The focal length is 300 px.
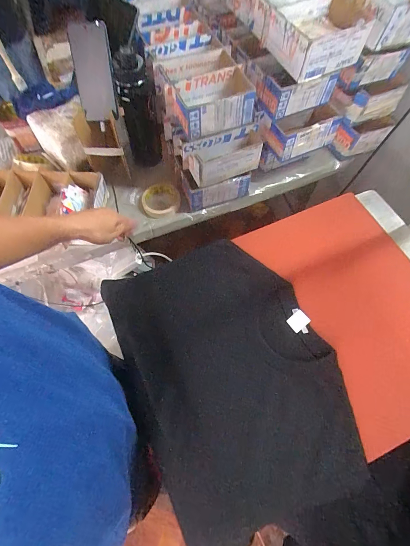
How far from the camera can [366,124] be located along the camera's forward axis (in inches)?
33.63

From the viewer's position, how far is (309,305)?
0.528m

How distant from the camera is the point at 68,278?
1.104 m

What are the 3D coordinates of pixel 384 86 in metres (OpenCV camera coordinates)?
(0.457, -0.475, 0.760)

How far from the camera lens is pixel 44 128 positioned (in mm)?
728

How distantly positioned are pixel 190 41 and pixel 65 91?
35.3 cm

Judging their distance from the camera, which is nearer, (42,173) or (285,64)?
(285,64)

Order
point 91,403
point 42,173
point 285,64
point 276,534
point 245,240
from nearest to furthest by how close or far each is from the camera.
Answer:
point 91,403
point 245,240
point 285,64
point 42,173
point 276,534

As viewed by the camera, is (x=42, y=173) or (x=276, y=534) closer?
(x=42, y=173)

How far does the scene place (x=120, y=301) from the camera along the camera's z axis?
20.76 inches

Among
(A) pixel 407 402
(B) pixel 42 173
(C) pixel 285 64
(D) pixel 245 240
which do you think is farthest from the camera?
(B) pixel 42 173

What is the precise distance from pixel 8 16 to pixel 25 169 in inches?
38.05

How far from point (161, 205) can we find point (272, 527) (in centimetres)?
116.3

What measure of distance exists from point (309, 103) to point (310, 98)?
0.40 inches

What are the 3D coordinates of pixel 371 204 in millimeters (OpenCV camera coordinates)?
(347, -142, 621)

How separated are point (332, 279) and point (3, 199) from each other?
0.778 m

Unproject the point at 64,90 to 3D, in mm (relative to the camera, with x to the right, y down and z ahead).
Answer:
(-374, -486, 793)

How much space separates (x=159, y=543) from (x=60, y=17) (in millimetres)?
1908

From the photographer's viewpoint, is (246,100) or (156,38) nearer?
(246,100)

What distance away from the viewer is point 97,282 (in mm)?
1106

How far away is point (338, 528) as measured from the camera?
17.27 inches

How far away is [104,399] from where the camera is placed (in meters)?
0.382

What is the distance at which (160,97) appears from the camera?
2.373ft
